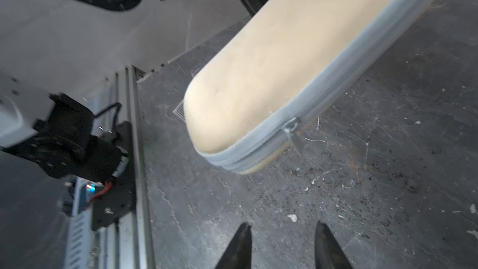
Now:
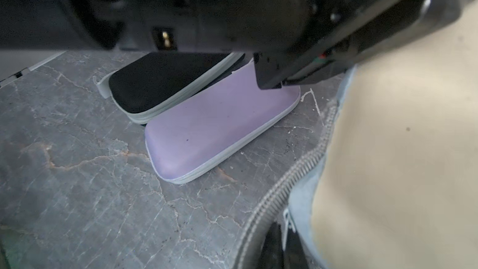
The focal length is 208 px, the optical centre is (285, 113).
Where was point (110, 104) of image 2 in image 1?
hidden
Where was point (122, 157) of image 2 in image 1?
hidden
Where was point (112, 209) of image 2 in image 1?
[191, 145]
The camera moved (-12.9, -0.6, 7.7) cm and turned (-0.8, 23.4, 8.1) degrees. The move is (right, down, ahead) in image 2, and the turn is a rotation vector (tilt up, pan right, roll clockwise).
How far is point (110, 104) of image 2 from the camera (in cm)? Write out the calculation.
In image 1: hidden, so can't triangulate
Depth by eye ~ 27.3 cm
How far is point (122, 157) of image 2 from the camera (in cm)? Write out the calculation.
In image 1: hidden, so can't triangulate
Depth by eye ~ 23.7 cm
